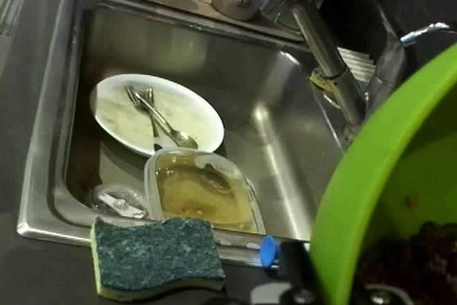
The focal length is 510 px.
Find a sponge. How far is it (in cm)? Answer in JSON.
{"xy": [154, 257], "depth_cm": 43.0}
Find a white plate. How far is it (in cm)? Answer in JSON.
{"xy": [189, 112], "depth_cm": 85.8}
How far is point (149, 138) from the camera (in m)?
0.77
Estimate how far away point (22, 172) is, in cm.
47.9
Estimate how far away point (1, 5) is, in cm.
251.6
